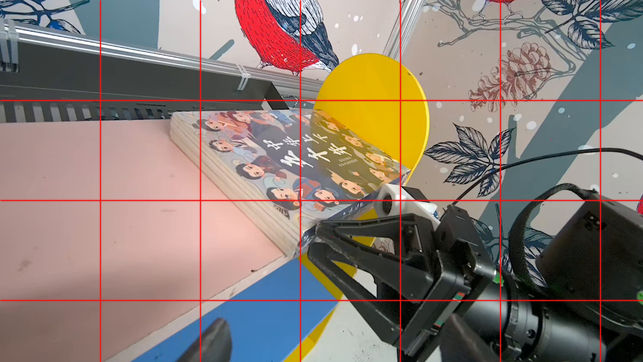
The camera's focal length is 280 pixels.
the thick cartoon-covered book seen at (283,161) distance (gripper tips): 7 inches
